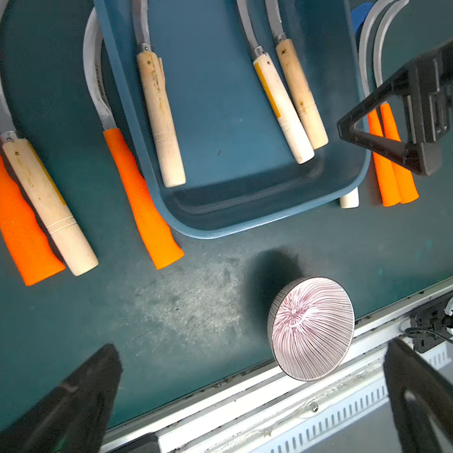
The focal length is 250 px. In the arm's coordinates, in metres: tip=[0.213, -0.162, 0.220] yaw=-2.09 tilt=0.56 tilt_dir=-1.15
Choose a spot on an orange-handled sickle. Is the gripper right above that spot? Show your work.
Orange-handled sickle: pixel (39, 265)
Where the gripper would land: (179, 264)
Offset right in the picture ≈ -0.127 m
Offset up in the picture ≈ 0.011 m
Picture right, in the arm's axes = (cos(yaw), sin(yaw)) = (cos(-2.09), sin(-2.09)) = (-0.496, -0.868)
Picture up, in the arm's axes = (-sin(yaw), cos(yaw)) = (0.868, -0.496)
Move = offset right * picture right + offset up * picture up = -0.127 * (-0.496, -0.868) + 0.011 * (0.868, -0.496) = (0.073, 0.105) m
Target = tip + move = (0.213, -0.162) + (0.073, 0.105) = (0.286, -0.057) m
Length of the move = sqrt(0.073^2 + 0.105^2) = 0.128 m
Lined up (within 0.02 m)? 0.128 >= 0.02, so no
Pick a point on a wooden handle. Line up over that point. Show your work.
Wooden handle: pixel (149, 62)
Where the gripper would land: (179, 264)
Offset right in the picture ≈ -0.031 m
Offset up in the picture ≈ 0.198 m
Picture right, in the arm's axes = (cos(yaw), sin(yaw)) = (cos(-2.09), sin(-2.09)) = (-0.496, -0.868)
Picture up, in the arm's axes = (-sin(yaw), cos(yaw)) = (0.868, -0.496)
Move = offset right * picture right + offset up * picture up = -0.031 * (-0.496, -0.868) + 0.198 * (0.868, -0.496) = (0.187, -0.071) m
Target = tip + move = (0.213, -0.162) + (0.187, -0.071) = (0.400, -0.233) m
Length of the move = sqrt(0.187^2 + (-0.071)^2) = 0.200 m
Lined up before moving (within 0.02 m)? 0.200 >= 0.02, so no
